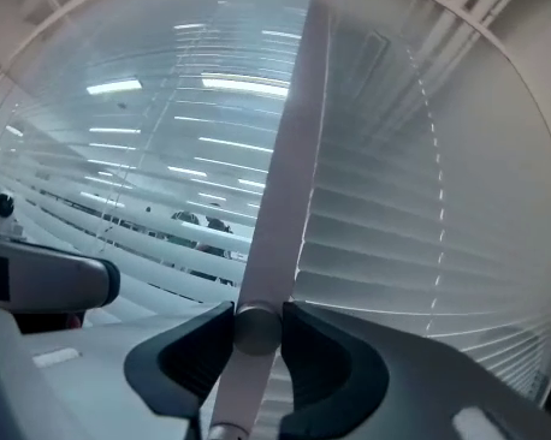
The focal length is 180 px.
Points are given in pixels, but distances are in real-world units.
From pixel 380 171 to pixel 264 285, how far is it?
146 mm

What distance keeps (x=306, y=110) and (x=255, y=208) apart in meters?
0.09

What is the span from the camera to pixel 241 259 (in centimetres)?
14.9

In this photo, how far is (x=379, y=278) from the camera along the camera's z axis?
5.62 inches

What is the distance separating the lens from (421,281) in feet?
0.48

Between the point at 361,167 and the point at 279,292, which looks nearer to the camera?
the point at 279,292

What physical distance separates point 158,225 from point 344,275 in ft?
0.55

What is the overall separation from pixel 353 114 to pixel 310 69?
6.4 centimetres

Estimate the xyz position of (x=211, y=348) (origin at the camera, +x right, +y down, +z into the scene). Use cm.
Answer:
(-3.2, 6.6, 7.9)

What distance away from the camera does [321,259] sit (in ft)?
0.46

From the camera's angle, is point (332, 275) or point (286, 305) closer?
point (286, 305)

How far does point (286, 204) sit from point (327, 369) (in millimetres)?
91

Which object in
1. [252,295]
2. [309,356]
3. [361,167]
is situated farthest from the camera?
[361,167]

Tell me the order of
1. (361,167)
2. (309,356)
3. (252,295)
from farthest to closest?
(361,167)
(252,295)
(309,356)

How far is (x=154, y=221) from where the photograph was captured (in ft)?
0.48

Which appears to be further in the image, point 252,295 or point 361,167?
point 361,167

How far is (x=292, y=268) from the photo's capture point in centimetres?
11.3

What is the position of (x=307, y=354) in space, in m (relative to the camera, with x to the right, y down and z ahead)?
(0.016, 0.064, 0.077)

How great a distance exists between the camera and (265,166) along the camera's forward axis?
16.7 cm

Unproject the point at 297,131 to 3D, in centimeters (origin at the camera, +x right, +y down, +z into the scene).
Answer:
(1.7, -6.4, 12.4)

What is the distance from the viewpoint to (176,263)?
0.14 m

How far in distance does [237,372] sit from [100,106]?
35.8 cm

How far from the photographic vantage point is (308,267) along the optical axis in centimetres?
13.7
